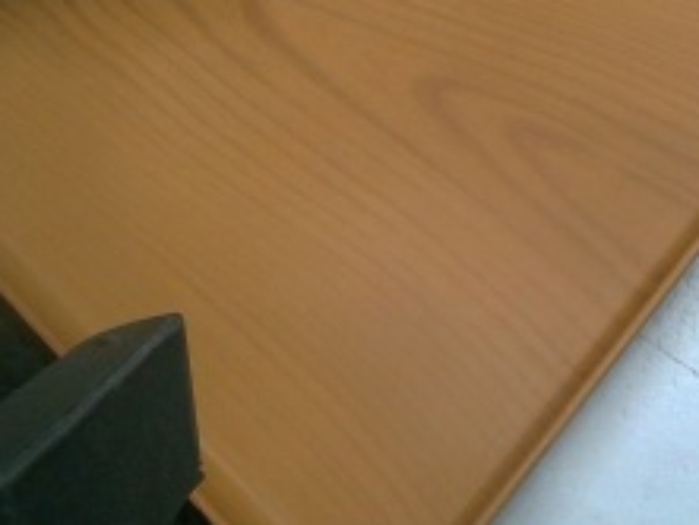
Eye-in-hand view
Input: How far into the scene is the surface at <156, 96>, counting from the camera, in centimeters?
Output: 27.7
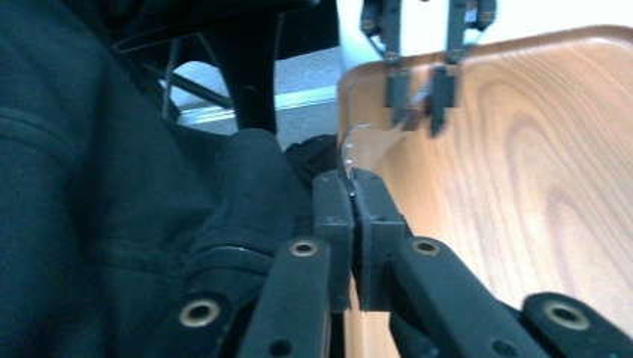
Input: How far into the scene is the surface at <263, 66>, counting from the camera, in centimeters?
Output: 43.9
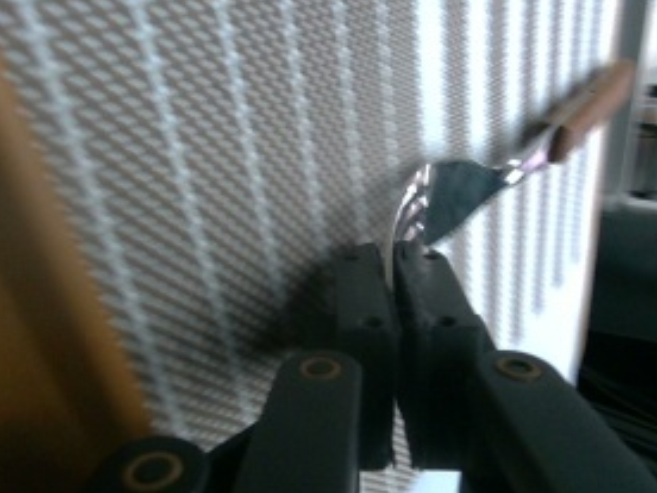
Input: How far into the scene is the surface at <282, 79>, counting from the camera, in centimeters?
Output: 8.6
